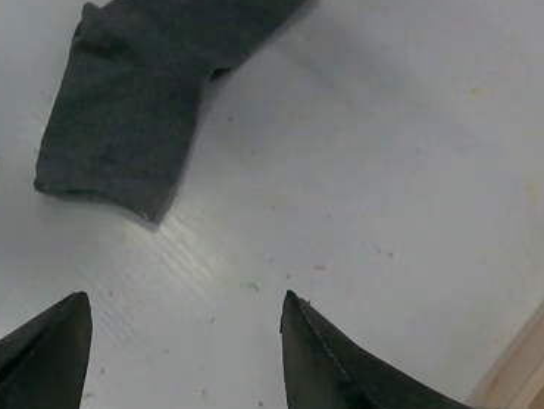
Q: How far from the camera would you say the point at (222, 47) is? Roughly is fine.
A: 37 centimeters
Q: I want to know how far the point at (228, 214) is from the camera. Roughly is fine.
A: 34 centimeters
Q: How far apart, point to point, are the point at (503, 352) and the point at (325, 146)? Roughly is fine.
A: 15 centimeters
Q: How much farther from the viewer is the point at (381, 11) than the point at (9, 224)? Roughly is fine.
A: 7 centimeters
Q: What distance is the point at (325, 146) from the camera at? Roughly is fine.
A: 36 centimeters
Q: Where along the depth axis is the point at (358, 225), counting from the camera? Roughly is fine.
A: 34 centimeters
Q: How far into the scene is the point at (503, 352), counting from the camera? Roughly is fine.
A: 33 centimeters
